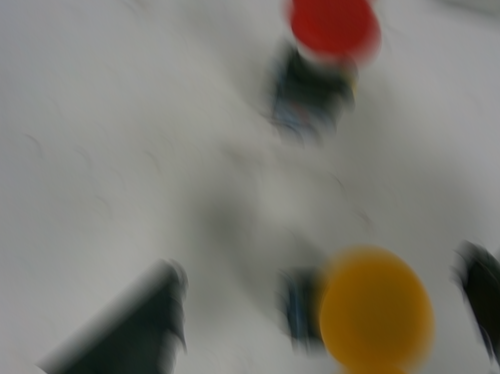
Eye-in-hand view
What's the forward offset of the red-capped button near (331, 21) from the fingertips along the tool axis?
0.084 m.
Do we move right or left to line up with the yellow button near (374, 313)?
Right.
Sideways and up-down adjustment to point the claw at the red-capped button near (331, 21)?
0.013 m right / 0.060 m up.
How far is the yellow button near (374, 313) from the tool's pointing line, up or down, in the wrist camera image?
0.016 m down.
